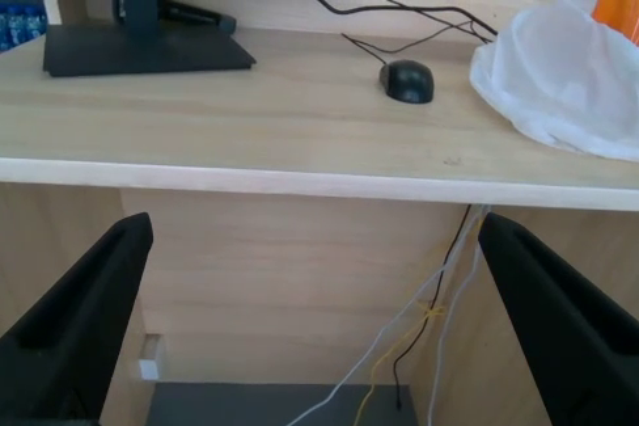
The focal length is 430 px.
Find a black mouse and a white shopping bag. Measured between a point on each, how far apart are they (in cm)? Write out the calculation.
Black mouse: pixel (406, 76), depth ≈ 45.4 cm
White shopping bag: pixel (580, 89), depth ≈ 35.6 cm
Offset in the image plane ≈ 12.9 cm
Depth offset = 45.4 - 35.6 = 9.8 cm
Total distance = √(offset in the image plane² + depth offset²) = √(12.9² + 9.8²) = 16.2 cm
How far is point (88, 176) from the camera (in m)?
0.30
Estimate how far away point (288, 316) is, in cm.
108.9
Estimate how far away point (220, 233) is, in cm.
91.3
